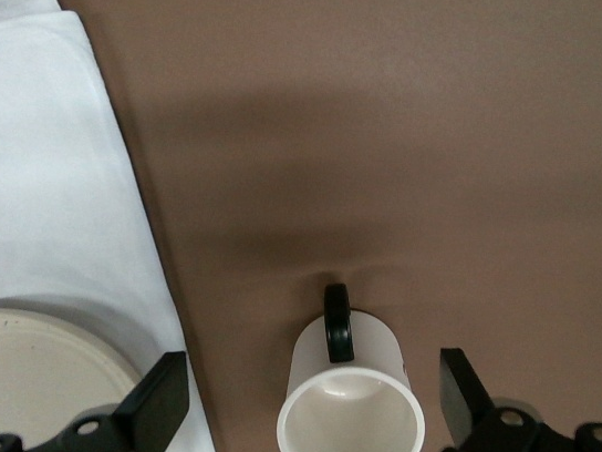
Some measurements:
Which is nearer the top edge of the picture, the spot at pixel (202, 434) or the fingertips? The fingertips are nearer the top of the picture than the spot at pixel (202, 434).
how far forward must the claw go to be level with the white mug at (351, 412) That'd be 17.2 cm.
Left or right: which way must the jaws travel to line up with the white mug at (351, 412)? Right, no doubt.
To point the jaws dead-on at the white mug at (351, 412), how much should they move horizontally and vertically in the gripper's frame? Go 2.0 cm right and 13.5 cm down.
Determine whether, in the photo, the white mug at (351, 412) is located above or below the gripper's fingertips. In the photo, the white mug at (351, 412) is below the gripper's fingertips.
